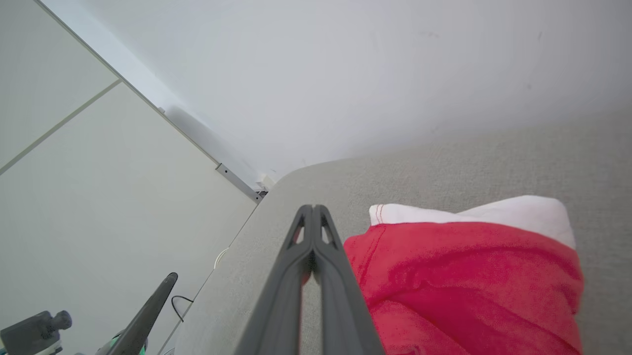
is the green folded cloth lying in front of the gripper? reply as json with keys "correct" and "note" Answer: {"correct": false, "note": "the folded cloth is red and white, not green"}
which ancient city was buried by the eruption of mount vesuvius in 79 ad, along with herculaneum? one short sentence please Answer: pompeii was buried by that eruption.
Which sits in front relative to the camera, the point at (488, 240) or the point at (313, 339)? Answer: point at (488, 240)
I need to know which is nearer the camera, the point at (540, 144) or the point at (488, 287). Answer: point at (488, 287)
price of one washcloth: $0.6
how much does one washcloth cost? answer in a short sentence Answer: one washcloth costs $0.6.
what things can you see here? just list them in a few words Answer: gripper, folded cloth, grey surface, white wall, pale panels
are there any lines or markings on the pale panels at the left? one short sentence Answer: a thin darker seam runs diagonally between the panels.
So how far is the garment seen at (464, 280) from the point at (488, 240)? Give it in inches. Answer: 1.1
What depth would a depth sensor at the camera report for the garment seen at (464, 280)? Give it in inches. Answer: 5.9
